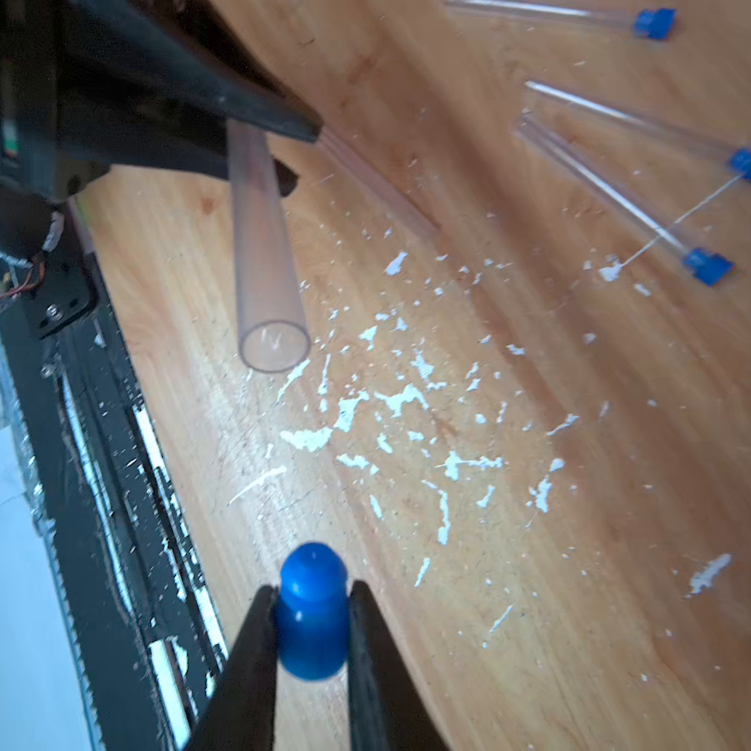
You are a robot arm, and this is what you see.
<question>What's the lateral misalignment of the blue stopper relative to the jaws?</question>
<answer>left 0.1 cm</answer>
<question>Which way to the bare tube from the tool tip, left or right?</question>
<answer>right</answer>
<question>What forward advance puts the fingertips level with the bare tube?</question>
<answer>29.6 cm</answer>
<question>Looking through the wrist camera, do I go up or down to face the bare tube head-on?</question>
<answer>up</answer>
